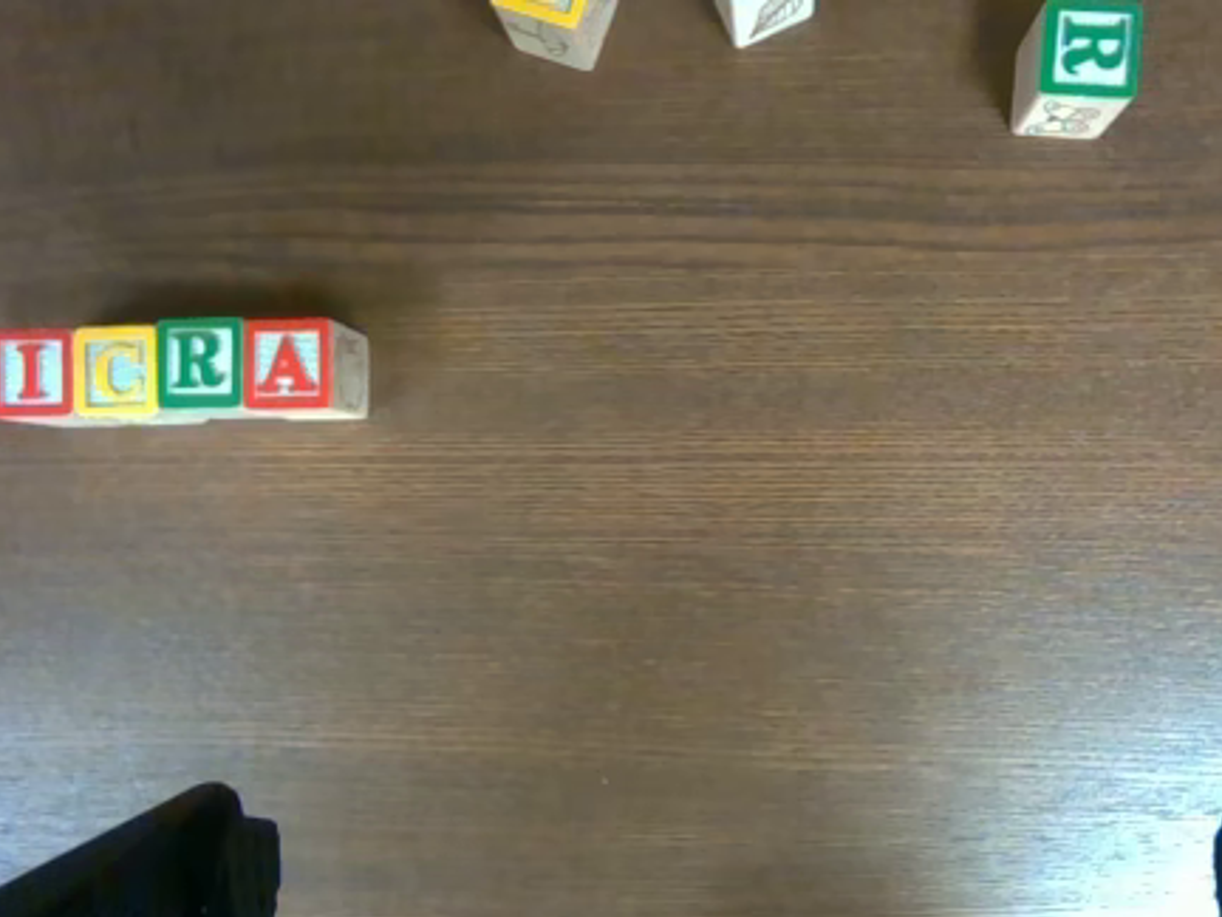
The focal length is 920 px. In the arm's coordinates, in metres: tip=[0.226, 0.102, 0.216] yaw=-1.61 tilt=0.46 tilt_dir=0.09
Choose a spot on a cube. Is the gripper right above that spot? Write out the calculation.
Cube: at (1081, 46)
Spot straight below the gripper: (746, 626)
Gap right in the picture ≈ 0.105 m
Gap up in the picture ≈ 0.184 m
Picture right, in the arm's axes = (cos(yaw), sin(yaw)) = (cos(-1.61), sin(-1.61)) = (-0.039, -0.999)
Picture up, in the arm's axes = (-sin(yaw), cos(yaw)) = (0.999, -0.039)
Move = gap right × picture right + gap up × picture up = 0.105 × (-0.039, -0.999) + 0.184 × (0.999, -0.039) = (0.180, -0.112) m
Goal = tip + move = (0.226, 0.102) + (0.180, -0.112) = (0.406, -0.010) m
Length of the move = √(0.180² + (-0.112)²) = 0.212 m
Lined up (within 0.02 m)? 0.212 ≥ 0.02, so no
